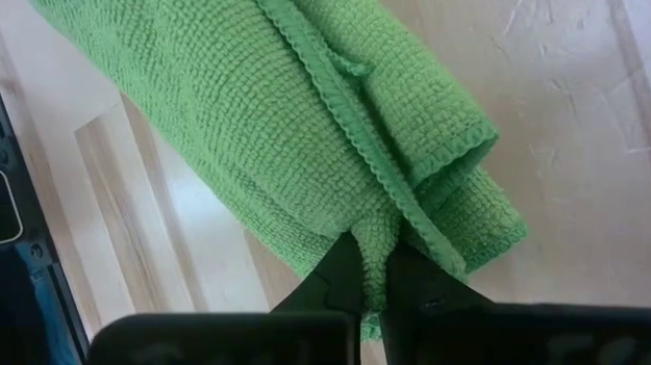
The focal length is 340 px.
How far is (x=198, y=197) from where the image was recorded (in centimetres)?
14.1

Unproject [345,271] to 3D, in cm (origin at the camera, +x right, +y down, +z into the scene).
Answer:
(0.4, 1.9, 7.4)

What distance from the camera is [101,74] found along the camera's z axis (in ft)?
0.511

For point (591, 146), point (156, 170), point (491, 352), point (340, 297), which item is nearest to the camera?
point (491, 352)

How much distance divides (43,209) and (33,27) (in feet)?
0.316

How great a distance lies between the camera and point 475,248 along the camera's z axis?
0.097m

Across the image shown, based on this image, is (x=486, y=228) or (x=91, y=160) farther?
(x=91, y=160)

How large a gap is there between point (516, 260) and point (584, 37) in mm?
61

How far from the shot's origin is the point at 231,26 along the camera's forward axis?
0.312 ft

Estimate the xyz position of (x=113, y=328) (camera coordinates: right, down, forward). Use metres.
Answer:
(-0.022, 0.015, 0.035)

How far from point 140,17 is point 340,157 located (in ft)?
0.257

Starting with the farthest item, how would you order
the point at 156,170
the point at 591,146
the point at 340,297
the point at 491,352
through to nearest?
the point at 156,170, the point at 591,146, the point at 340,297, the point at 491,352

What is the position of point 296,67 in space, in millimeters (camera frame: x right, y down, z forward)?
(-8, -33, 97)

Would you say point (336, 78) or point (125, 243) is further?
point (125, 243)

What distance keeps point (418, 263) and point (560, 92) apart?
0.191ft

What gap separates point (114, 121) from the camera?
0.156 meters

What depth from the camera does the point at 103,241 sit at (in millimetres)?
171

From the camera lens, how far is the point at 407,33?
92mm

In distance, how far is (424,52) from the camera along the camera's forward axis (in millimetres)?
90

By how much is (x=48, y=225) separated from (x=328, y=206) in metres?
0.182

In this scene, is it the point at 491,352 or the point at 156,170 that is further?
the point at 156,170

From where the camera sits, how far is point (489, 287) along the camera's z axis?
3.97 inches
